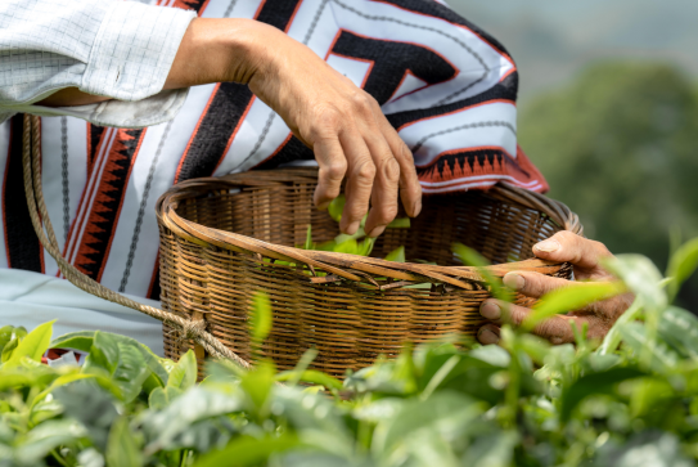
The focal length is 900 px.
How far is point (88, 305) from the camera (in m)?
0.750
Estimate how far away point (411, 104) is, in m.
0.839
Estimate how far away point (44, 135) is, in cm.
76.7
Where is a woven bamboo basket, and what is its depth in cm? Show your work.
Pixel: (334, 284)
Endpoints: (161, 273), (566, 265)
Span in the image = √((566 − 161)² + (273 − 265)²) = 405 px
Real span ≈ 28.0 cm
Depth = focal length × real span ÷ span in the image = 900 × 28.0 ÷ 405 = 62.2 cm
